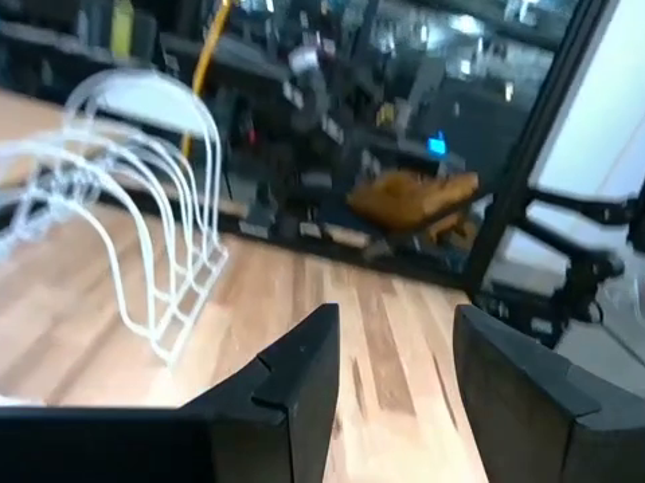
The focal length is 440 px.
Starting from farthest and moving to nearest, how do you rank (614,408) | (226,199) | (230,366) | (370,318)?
(226,199) > (370,318) > (230,366) > (614,408)

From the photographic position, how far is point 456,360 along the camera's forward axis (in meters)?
0.100

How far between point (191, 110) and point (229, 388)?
672 millimetres

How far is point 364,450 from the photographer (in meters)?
0.428

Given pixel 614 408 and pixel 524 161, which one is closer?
pixel 614 408

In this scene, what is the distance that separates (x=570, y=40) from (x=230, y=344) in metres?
0.698

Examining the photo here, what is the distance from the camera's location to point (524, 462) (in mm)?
68

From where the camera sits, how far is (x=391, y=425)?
46.7 centimetres

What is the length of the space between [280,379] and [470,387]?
45 millimetres

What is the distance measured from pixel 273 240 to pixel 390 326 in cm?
28.0

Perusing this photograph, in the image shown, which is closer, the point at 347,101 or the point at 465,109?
the point at 347,101

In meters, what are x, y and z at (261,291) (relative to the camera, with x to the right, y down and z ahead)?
(-0.089, 0.075, 0.650)

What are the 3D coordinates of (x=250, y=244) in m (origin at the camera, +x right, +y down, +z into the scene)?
(-0.127, 0.006, 0.788)

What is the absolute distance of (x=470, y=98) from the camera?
2544 millimetres

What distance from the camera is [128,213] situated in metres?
0.774

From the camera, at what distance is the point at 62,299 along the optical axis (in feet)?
1.704

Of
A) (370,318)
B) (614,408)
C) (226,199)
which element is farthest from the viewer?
(226,199)

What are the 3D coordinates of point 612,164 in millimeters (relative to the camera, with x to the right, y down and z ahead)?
(1819, -486, 2618)

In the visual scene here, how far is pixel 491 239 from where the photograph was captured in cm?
83.7

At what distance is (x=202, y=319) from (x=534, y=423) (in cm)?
52.6

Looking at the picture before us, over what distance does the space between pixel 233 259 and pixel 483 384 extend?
26.10 inches

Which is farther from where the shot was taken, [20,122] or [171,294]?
[20,122]

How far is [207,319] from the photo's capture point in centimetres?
55.6
